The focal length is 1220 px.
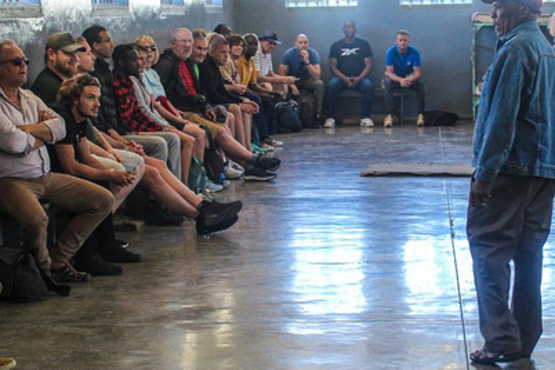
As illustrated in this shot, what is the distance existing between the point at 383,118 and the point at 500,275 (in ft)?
40.0

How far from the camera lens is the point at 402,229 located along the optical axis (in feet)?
26.4

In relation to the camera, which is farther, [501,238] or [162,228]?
[162,228]

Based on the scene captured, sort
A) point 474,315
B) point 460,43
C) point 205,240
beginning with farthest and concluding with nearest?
point 460,43 → point 205,240 → point 474,315

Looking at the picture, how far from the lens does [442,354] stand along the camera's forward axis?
5045mm

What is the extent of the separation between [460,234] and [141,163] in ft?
6.88

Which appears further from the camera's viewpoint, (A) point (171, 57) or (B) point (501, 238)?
(A) point (171, 57)

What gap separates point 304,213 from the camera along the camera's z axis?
29.0 feet

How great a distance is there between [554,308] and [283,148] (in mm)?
7786

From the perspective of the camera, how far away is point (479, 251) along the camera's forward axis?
473cm

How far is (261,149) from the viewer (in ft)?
41.6

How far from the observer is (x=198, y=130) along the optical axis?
9.85m

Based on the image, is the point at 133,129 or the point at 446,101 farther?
the point at 446,101

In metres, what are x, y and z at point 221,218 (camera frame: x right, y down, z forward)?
(-0.36, 0.22, 7.94)

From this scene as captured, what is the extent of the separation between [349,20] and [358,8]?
0.68 ft

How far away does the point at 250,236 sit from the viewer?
7.95m

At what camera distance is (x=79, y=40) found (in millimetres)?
7948

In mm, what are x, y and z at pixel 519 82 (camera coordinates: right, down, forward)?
(915, -388, 4569)

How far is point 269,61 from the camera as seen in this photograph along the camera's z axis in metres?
15.5

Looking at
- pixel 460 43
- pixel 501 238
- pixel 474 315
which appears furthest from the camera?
pixel 460 43

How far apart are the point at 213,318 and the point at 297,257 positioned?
4.90 feet

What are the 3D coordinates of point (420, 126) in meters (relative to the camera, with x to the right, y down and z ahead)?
(1.89, -0.78, 16.11)

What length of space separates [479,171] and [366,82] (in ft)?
39.9
